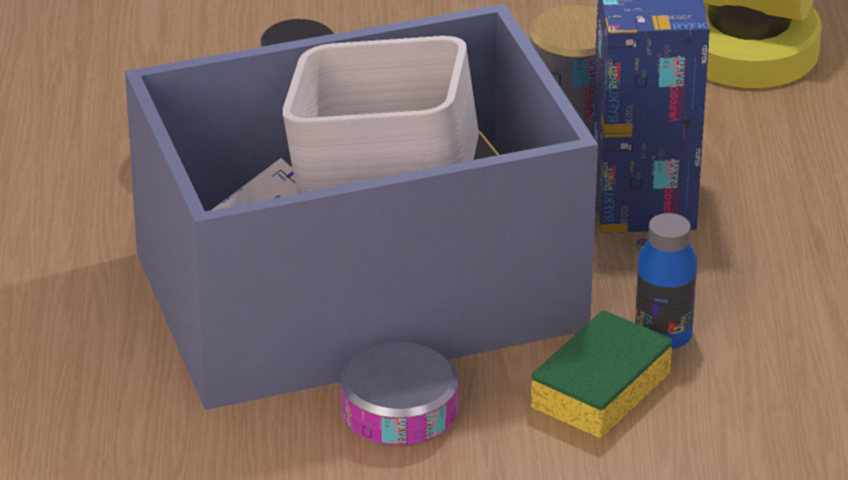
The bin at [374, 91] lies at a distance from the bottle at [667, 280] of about 0.3 metres.
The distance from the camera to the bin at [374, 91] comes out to 2.4 metres.
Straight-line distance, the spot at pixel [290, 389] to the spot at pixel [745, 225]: 0.4 metres.
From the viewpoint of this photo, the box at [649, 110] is 2.4 metres away.
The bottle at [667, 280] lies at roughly 2.3 metres from the camera.
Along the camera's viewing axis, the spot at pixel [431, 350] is 2.3 metres out.
